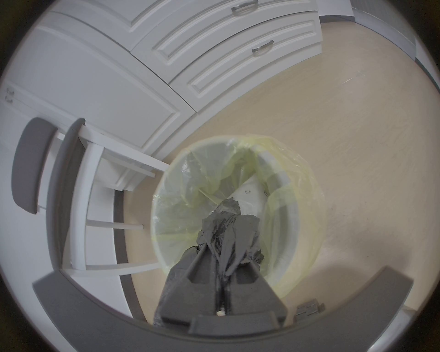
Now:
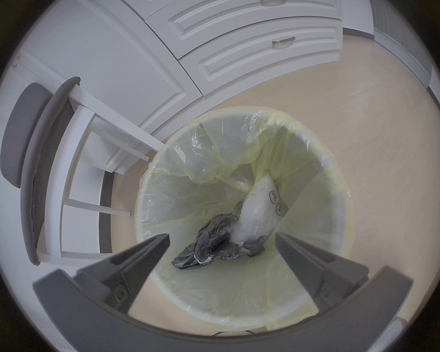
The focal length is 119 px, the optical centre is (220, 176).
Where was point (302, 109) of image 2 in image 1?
[290, 112]
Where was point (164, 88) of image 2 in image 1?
[159, 110]
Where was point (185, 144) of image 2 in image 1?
[179, 170]
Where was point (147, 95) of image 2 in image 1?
[145, 119]
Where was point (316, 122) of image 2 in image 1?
[304, 123]
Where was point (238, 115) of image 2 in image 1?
[216, 143]
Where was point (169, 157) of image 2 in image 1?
[168, 182]
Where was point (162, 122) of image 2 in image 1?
[162, 141]
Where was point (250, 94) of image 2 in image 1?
[240, 103]
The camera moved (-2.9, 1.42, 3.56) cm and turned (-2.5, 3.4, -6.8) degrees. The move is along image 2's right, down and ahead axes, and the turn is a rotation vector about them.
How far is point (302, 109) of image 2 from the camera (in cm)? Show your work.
Match in image 1: (290, 112)
Lens distortion: too large to triangulate
Depth ~ 33.1 cm
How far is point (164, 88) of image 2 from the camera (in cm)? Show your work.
Match in image 1: (159, 110)
Lens distortion: too large to triangulate
Depth ~ 36.5 cm
